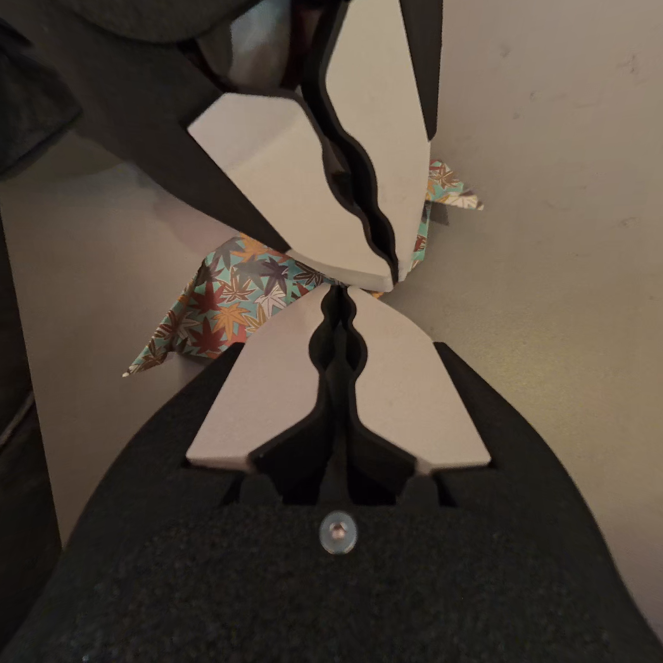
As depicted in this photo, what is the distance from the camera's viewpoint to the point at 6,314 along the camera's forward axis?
18.1 cm

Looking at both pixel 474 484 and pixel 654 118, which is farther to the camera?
pixel 654 118

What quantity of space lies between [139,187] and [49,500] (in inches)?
6.85

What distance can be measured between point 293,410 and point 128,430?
0.403 ft

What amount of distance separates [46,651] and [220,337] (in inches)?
4.58

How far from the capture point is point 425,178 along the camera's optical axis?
10.3cm

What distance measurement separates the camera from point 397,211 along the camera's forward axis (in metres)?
0.106

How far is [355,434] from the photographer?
2.84 inches

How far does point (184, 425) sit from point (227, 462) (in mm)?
15

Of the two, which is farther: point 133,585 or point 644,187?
point 644,187

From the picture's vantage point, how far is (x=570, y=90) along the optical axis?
136 mm

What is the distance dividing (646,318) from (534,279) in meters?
0.046

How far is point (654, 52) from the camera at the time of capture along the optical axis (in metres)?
0.131

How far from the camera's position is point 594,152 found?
0.435 feet

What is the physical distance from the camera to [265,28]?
0.081 meters

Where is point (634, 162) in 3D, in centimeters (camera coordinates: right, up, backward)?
(13.5, 7.5, -13.0)

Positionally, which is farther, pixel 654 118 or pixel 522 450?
pixel 654 118

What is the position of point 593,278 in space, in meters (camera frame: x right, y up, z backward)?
(0.113, 0.023, -0.130)

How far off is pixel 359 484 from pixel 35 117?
246 mm

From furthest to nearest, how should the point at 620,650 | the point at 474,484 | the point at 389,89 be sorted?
the point at 389,89 > the point at 474,484 > the point at 620,650

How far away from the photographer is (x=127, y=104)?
2.58 inches

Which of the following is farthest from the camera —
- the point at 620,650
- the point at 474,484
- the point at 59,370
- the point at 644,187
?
the point at 59,370

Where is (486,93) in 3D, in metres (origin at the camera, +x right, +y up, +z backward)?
(0.075, 0.115, -0.142)
